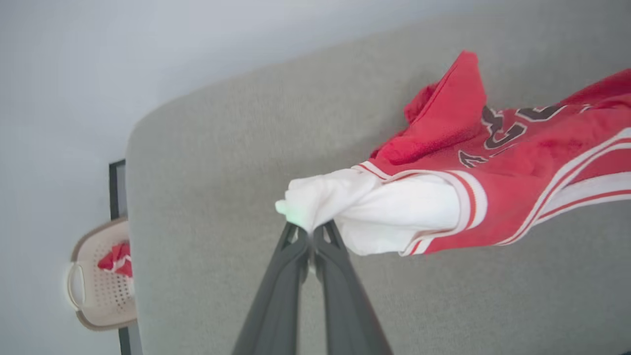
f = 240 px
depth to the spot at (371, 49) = 36.8 cm
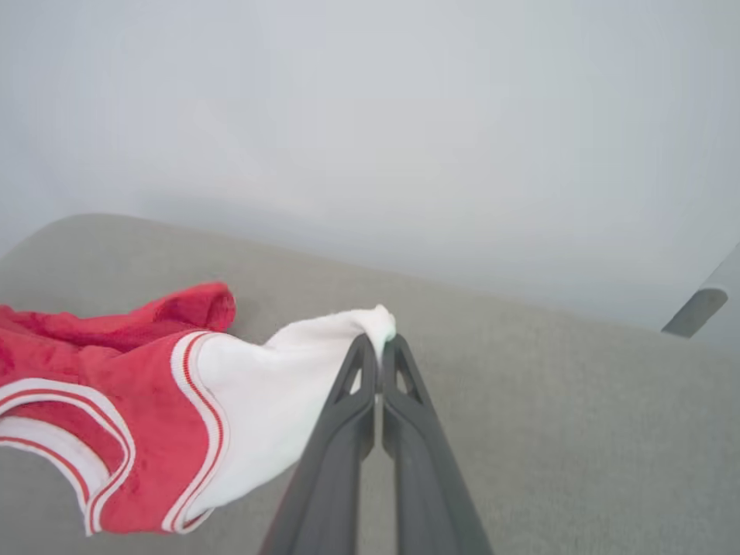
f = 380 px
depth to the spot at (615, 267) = 52.4 cm
